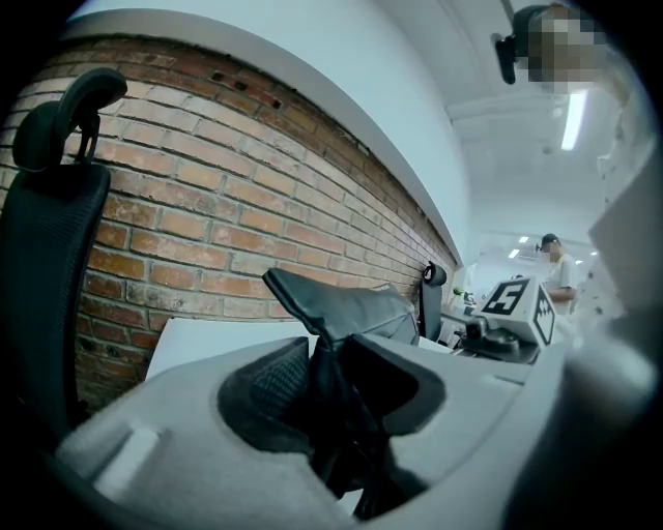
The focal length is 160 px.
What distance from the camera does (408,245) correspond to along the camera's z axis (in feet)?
2.944

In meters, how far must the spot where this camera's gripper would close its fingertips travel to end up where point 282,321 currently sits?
0.402

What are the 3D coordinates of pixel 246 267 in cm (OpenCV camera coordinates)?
(-21.6, 1.1, 37.0)

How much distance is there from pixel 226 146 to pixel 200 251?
25.9cm

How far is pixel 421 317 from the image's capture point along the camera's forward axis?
90.0cm

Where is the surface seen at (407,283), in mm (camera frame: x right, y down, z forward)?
(510, 134, 973)

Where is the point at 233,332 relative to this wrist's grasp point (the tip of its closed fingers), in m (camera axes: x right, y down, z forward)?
(-0.242, 0.115, 0.213)

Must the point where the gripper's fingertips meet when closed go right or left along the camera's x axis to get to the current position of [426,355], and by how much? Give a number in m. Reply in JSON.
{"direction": "right", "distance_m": 0.039}

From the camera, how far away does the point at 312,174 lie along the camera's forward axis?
441 mm

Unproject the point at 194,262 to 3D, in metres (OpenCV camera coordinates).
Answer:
(-0.311, -0.002, 0.290)

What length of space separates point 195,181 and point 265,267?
10.76 inches

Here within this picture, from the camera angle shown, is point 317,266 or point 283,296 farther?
point 317,266

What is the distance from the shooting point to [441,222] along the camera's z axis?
0.941m

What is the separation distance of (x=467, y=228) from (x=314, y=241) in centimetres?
181.2

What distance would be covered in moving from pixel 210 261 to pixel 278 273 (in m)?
0.321

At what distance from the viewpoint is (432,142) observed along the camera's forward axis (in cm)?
57.1

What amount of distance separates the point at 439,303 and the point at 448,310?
0.438 m

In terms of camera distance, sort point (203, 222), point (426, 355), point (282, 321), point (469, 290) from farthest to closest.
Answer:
1. point (469, 290)
2. point (282, 321)
3. point (203, 222)
4. point (426, 355)

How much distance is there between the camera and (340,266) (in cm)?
57.1

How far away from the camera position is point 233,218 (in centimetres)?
33.3

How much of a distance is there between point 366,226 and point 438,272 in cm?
75.8

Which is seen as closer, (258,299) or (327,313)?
(327,313)

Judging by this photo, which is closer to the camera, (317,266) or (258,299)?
(258,299)

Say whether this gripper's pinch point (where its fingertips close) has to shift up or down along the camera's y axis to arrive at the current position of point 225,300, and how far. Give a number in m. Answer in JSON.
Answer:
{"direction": "down", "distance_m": 0.042}

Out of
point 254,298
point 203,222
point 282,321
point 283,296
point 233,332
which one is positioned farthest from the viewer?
point 282,321

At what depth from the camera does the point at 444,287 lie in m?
1.847

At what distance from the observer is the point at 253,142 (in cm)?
31.9
